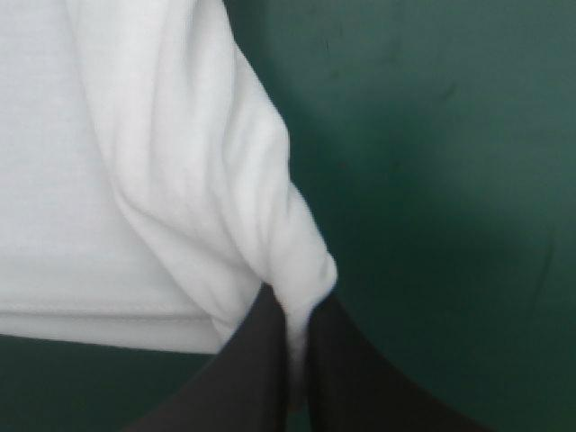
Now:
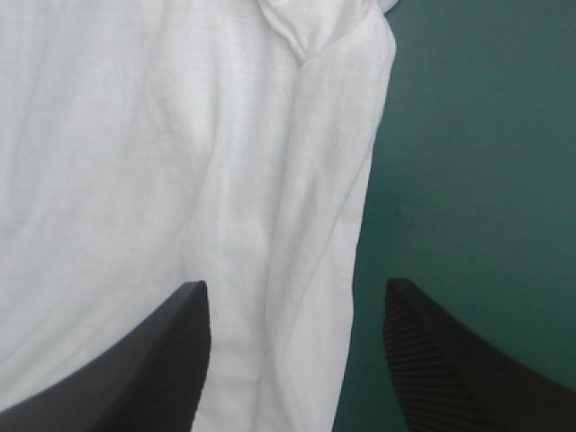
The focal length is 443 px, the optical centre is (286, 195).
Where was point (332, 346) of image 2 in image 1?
out of view
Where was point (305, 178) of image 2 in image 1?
out of view
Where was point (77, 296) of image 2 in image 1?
out of view
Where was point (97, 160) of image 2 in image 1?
out of view
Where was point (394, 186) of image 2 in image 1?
out of view
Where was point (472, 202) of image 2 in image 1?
out of view
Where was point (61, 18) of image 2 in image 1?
out of view
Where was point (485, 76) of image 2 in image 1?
out of view
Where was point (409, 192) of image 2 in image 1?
out of view
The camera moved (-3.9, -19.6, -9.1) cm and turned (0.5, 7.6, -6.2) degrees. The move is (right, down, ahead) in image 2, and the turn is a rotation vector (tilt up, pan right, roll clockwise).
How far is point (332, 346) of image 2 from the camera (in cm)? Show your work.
Same point in image 1: out of view, so can't triangulate
Depth by eye ≈ 23.5 cm
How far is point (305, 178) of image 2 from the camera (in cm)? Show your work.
Same point in image 1: out of view, so can't triangulate
Depth by eye ≈ 22.7 cm
